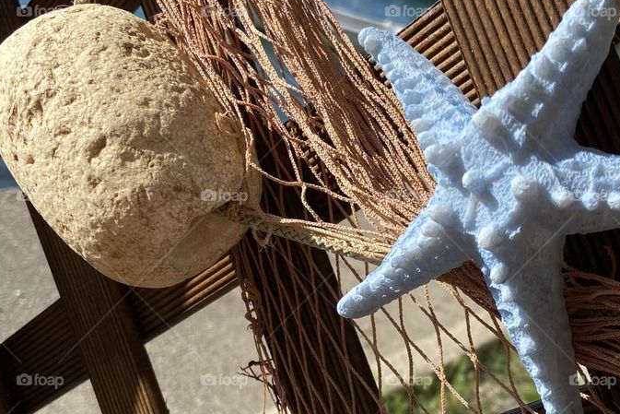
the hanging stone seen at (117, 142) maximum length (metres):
0.090
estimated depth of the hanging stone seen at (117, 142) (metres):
0.360
